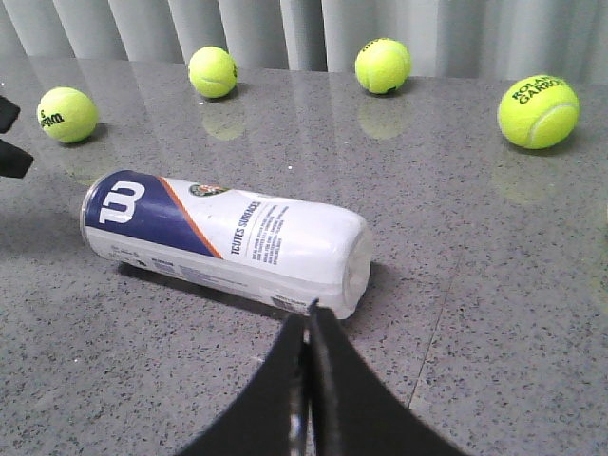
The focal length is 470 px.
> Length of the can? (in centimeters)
About 21.7 cm, I think.
